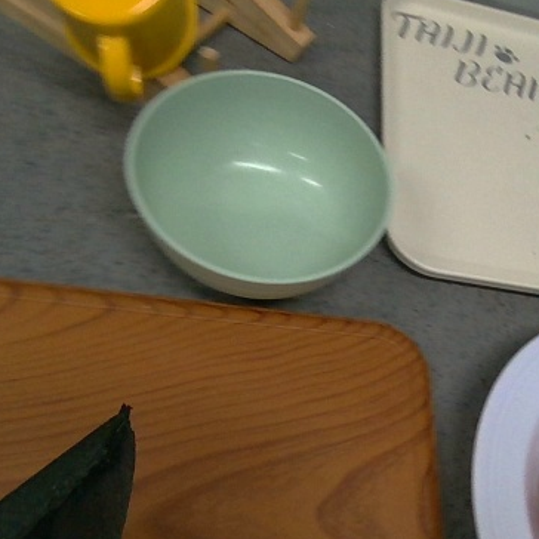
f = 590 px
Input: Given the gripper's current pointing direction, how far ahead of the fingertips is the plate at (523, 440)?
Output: The gripper's remaining advance to be level with the plate at (523, 440) is 14.8cm.
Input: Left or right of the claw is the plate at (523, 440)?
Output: The plate at (523, 440) lies to the gripper's right.
